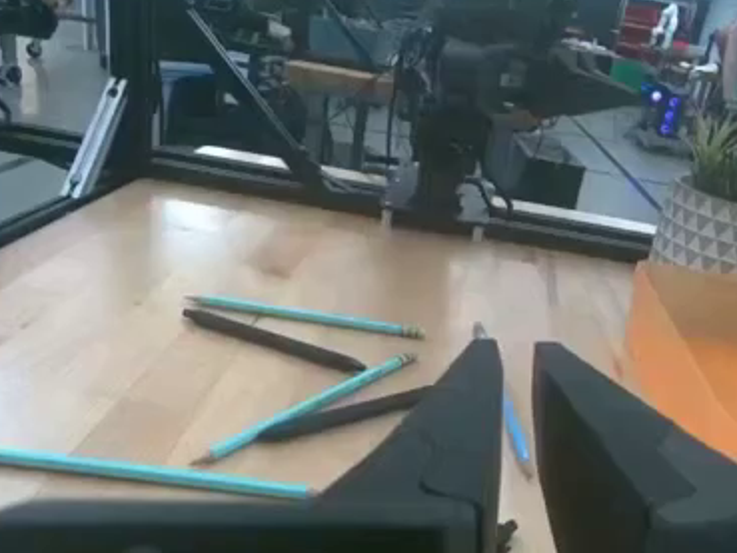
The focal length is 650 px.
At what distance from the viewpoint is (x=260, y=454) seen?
0.368m

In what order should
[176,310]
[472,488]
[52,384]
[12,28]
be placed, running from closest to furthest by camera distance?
[472,488], [52,384], [176,310], [12,28]

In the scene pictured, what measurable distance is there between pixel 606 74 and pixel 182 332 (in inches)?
18.40

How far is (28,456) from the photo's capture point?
342mm

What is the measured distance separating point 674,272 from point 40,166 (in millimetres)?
748

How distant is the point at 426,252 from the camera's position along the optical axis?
70.3 centimetres

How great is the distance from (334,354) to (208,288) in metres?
0.146

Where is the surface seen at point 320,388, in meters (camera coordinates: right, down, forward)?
(-0.030, 0.074, 0.435)

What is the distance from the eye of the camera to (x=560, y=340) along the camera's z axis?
54.2 centimetres

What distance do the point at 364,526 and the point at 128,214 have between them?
0.702 m

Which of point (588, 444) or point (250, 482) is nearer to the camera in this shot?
point (588, 444)

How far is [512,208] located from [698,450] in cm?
75.7

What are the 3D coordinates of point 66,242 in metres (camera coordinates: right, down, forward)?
(-0.263, -0.030, 0.605)

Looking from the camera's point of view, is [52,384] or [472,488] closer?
[472,488]

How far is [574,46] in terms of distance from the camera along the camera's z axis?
606mm

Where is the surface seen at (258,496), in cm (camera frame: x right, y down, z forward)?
(-5.5, 11.2, 33.7)

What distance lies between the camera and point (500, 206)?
31.41 inches

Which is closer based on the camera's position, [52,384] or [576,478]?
[576,478]

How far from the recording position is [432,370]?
0.473m

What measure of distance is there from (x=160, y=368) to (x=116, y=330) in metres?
0.061

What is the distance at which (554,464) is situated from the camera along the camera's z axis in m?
0.092

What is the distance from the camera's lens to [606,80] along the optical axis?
0.551 metres

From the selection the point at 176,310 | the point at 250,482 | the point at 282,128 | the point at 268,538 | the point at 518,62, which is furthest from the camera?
the point at 282,128
